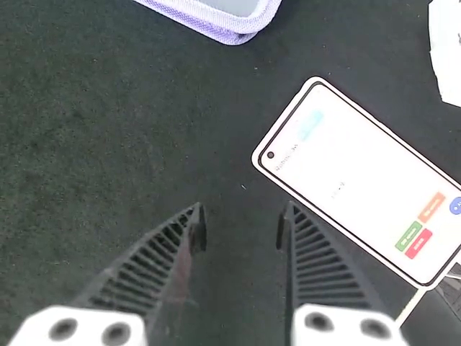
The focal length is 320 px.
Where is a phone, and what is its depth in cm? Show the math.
Pixel: (360, 209)
Endpoints: (337, 229), (403, 140)
Apparent size = √((403 - 337)² + (229 - 140)²) = 111 px
True size ≈ 7.9 cm
Distance from the camera = focal length · true size / apparent size = 320 · 7.9 / 111 = 22.8 cm
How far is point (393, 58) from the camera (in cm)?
23.4
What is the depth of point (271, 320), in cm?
24.4
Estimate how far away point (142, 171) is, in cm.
23.7
